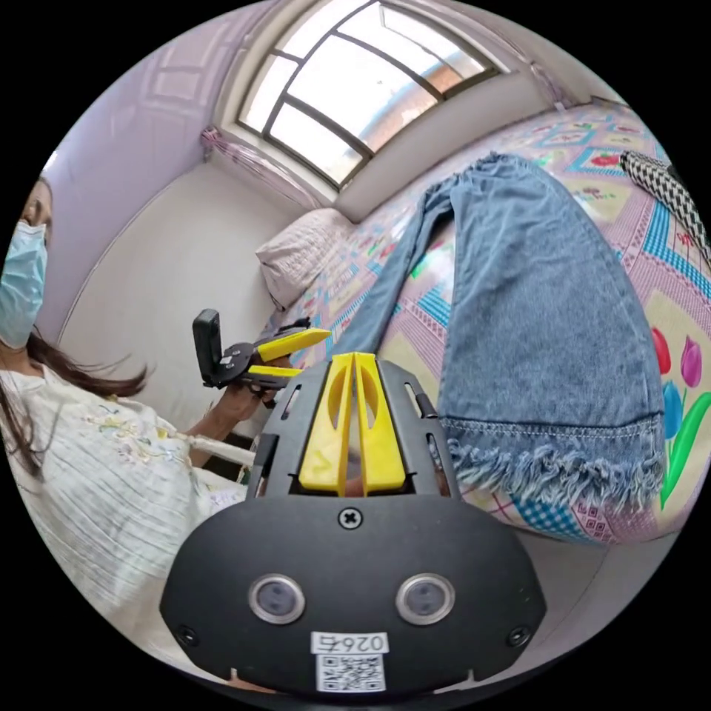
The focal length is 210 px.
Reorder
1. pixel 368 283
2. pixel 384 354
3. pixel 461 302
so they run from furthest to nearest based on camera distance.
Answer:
pixel 368 283 → pixel 384 354 → pixel 461 302

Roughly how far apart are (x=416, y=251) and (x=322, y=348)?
14.77 inches

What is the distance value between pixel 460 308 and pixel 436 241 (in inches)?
11.77

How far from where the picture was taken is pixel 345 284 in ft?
2.725

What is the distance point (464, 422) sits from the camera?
0.189 metres

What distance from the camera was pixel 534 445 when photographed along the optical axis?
0.425ft

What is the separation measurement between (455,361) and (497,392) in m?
0.065

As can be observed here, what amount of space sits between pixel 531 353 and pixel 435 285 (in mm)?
236

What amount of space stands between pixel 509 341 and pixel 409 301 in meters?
0.235

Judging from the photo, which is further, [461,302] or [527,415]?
[461,302]

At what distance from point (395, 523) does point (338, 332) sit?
1.876ft

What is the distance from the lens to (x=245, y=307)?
1802mm

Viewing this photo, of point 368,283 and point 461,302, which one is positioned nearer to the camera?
point 461,302

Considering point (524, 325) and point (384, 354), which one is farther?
point (384, 354)

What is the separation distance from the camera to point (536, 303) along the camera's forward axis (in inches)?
7.11

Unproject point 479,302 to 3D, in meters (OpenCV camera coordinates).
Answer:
(0.160, -0.077, 0.241)

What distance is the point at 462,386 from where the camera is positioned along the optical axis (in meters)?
0.210

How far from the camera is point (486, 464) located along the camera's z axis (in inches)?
5.97

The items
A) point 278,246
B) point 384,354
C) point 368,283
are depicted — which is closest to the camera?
point 384,354

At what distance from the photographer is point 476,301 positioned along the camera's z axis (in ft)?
0.803

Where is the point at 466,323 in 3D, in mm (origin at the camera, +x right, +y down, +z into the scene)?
(137, -48, 240)

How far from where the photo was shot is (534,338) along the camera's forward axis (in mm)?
170

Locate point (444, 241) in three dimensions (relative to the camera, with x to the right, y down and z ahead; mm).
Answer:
(206, -282, 419)
